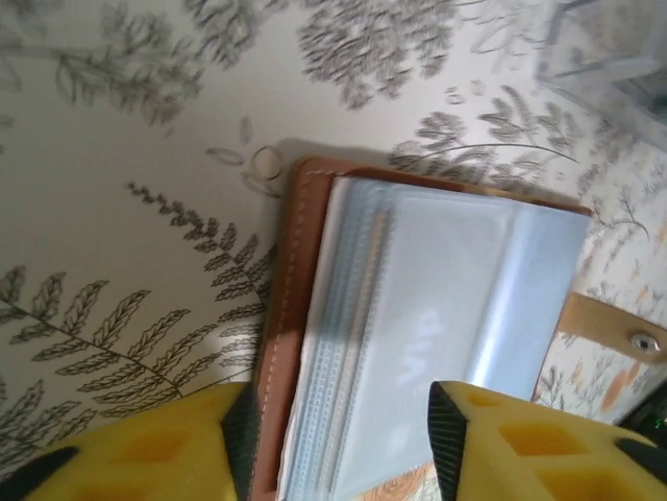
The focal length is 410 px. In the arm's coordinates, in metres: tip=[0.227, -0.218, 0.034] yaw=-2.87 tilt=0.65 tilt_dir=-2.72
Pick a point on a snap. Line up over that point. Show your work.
Snap: at (645, 342)
Going straight down, the gripper lands at: (311, 370)
Error right in the image ~ 0.159 m
Error up in the image ~ -0.042 m, ignoring height (the point only appears above the landing spot because of the viewpoint)
Image right, in the arm's axes = (cos(yaw), sin(yaw)) = (cos(-2.87), sin(-2.87)) = (-0.963, -0.268)
Image up, in the arm's axes = (-sin(yaw), cos(yaw)) = (0.268, -0.963)
Move = error right * image right + error up * image up = 0.159 * (-0.963, -0.268) + (-0.042) * (0.268, -0.963) = (-0.164, -0.002) m
New position = tip + move = (0.227, -0.218) + (-0.164, -0.002) = (0.063, -0.220) m
Length of the move = sqrt((-0.164)**2 + (-0.002)**2) = 0.164 m
Lined up already (within 0.02 m)? 0.164 >= 0.02, so no
